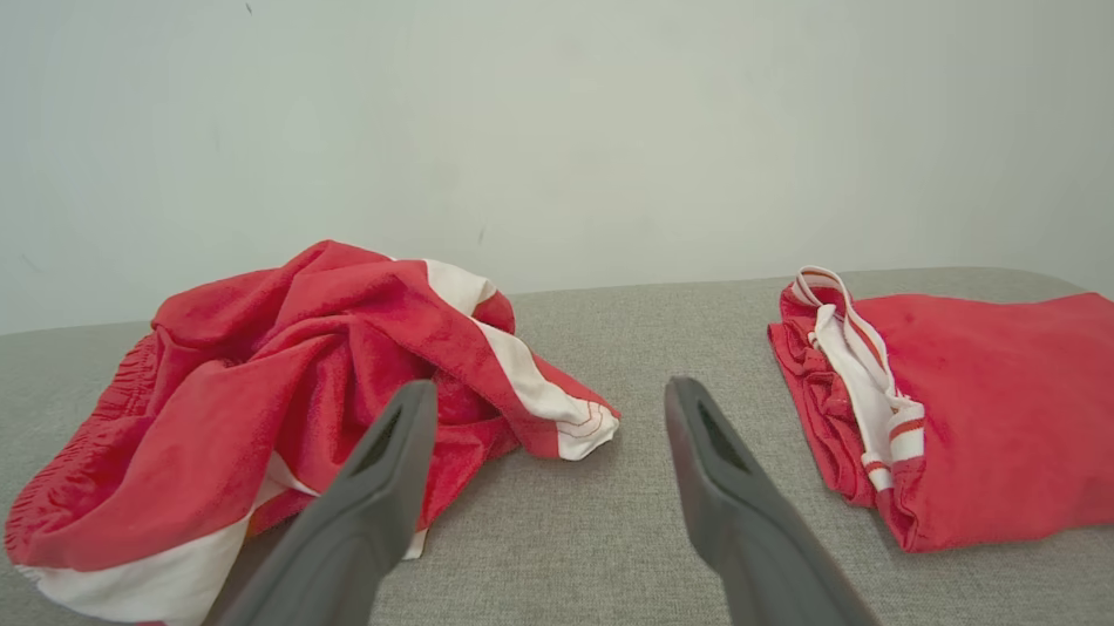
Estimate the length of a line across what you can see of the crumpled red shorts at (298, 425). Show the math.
Physical size ≈ 21.0 cm
Edge pixels: (5, 531), (525, 344)
Apparent size = √((525 − 5)² + (531 − 344)²) = 553 px
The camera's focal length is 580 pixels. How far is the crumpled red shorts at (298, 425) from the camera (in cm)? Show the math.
Distance from the camera = focal length × physical size / apparent size = 580 × 21.0 / 553 = 22.0 cm
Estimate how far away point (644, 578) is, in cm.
21.3
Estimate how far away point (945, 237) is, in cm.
59.0
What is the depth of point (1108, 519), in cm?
20.6
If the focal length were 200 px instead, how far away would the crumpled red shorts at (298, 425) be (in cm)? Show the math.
Distance from the camera = focal length × physical size / apparent size = 200 × 21.0 / 553 = 7.6 cm
